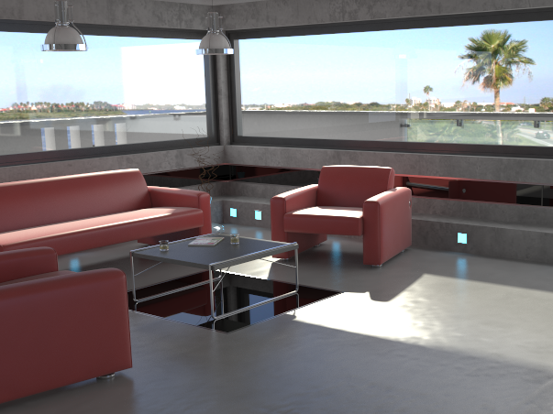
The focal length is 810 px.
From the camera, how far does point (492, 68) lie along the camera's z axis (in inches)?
334

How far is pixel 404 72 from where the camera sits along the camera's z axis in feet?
30.2

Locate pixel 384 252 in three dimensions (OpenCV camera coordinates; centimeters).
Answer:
(104, 44, 777)

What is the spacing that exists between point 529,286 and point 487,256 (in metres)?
1.23

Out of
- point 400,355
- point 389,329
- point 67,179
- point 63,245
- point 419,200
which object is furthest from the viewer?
point 419,200

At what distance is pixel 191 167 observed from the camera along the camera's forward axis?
1060 cm

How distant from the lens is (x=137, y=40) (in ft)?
32.8

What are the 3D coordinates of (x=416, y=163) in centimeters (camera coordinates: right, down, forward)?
(157, -49, 904)

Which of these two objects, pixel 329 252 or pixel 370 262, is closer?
pixel 370 262

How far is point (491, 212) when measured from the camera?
8.50 meters

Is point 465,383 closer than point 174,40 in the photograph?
Yes

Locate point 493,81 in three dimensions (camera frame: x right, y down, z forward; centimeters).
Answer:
(230, -133, 850)

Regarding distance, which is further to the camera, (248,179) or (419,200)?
(248,179)

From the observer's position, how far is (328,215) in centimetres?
781

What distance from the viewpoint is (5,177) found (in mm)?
8685

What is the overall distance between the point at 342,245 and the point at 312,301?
2.36m

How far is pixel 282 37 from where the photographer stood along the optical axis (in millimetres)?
10344

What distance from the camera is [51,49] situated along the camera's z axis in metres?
7.10

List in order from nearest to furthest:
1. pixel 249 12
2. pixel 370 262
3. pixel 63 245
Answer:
pixel 63 245, pixel 370 262, pixel 249 12

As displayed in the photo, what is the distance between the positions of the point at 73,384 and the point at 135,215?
3234mm

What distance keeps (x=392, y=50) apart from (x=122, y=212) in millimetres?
3530

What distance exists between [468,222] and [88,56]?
15.3 ft

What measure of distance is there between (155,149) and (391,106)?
2.97 metres
